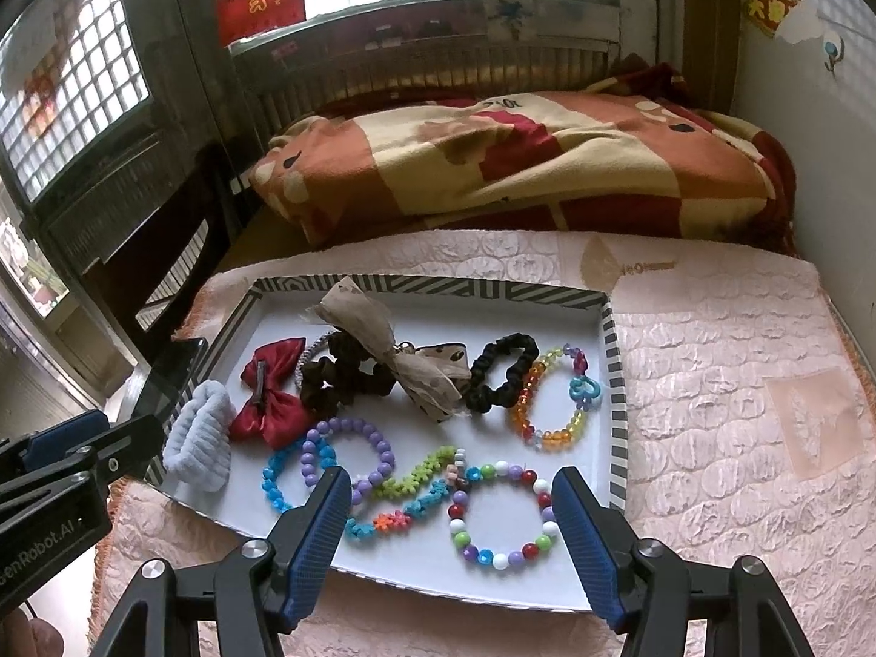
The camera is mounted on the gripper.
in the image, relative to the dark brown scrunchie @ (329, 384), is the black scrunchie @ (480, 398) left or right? Right.
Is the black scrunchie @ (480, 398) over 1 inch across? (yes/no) Yes.
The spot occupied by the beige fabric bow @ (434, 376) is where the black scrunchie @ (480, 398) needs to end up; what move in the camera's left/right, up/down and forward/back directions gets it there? 1.2 inches to the left; 0.6 inches up; 0.2 inches back.
